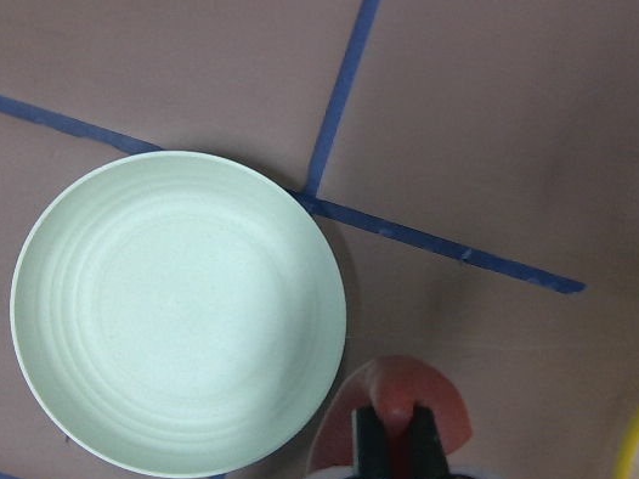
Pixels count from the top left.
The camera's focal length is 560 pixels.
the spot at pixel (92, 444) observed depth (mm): 369
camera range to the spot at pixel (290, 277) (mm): 373
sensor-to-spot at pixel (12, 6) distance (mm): 373
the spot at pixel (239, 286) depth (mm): 378
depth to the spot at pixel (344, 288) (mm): 381
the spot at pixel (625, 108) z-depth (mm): 359
